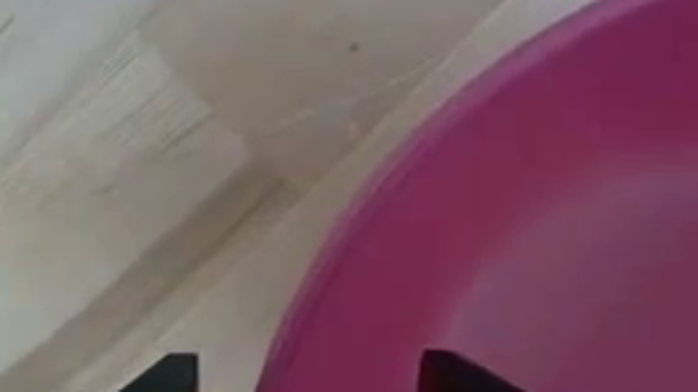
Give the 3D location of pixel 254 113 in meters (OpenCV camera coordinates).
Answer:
(-0.019, -0.016, 0.170)

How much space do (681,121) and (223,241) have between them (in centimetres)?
8.6

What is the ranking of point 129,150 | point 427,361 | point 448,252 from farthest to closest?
1. point 129,150
2. point 448,252
3. point 427,361

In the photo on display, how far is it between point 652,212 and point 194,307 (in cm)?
8.9

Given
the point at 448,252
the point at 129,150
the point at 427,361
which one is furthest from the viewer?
the point at 129,150

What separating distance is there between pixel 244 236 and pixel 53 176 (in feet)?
0.134

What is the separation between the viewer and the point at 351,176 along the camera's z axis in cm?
17.5

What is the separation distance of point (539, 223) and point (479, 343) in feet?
0.081

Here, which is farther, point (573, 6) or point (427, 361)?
point (573, 6)

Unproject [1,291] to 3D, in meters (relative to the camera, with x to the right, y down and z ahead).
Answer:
(-0.073, 0.020, 0.168)

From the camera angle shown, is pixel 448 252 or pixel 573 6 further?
pixel 573 6

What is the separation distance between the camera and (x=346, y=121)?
173 mm

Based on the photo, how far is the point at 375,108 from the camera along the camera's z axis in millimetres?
173

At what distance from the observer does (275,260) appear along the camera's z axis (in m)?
0.175

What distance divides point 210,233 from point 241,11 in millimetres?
45

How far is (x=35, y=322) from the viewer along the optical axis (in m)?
0.170

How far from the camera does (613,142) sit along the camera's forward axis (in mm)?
145

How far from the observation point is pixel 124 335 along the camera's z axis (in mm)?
173

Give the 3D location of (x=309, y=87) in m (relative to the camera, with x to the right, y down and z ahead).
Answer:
(-0.008, -0.021, 0.170)

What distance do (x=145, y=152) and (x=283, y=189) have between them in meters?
0.029

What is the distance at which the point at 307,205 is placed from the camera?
17.4 centimetres

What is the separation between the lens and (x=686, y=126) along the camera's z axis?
14.5 cm

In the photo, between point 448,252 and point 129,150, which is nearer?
point 448,252
